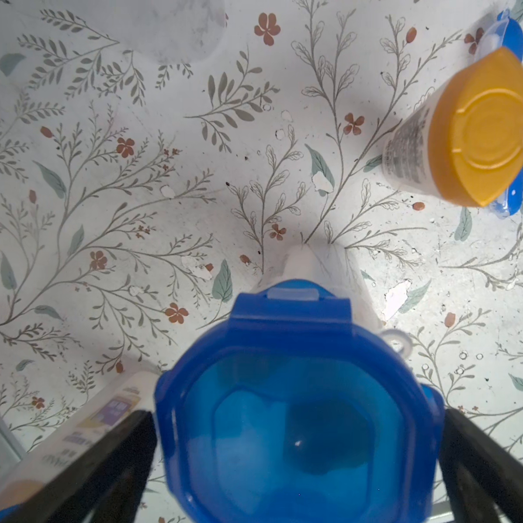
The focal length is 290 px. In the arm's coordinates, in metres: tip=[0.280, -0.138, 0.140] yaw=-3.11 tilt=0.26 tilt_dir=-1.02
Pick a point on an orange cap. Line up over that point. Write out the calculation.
Orange cap: at (485, 104)
Where the gripper would land: (303, 425)
Offset right in the image ≈ 0.053 m
Offset up in the image ≈ 0.093 m
Image right, in the arm's axes = (cos(yaw), sin(yaw)) = (cos(-3.11), sin(-3.11)) = (-1.000, -0.032)
Image up, in the arm's axes = (-sin(yaw), cos(yaw)) = (0.032, -1.000)
Move = offset right × image right + offset up × image up = 0.053 × (-1.000, -0.032) + 0.093 × (0.032, -1.000) = (-0.050, -0.095) m
Target = tip + move = (0.280, -0.138) + (-0.050, -0.095) = (0.230, -0.233) m
Length of the move = √((-0.050)² + (-0.095)²) = 0.107 m
Lined up before moving (within 0.02 m)? 0.107 ≥ 0.02, so no
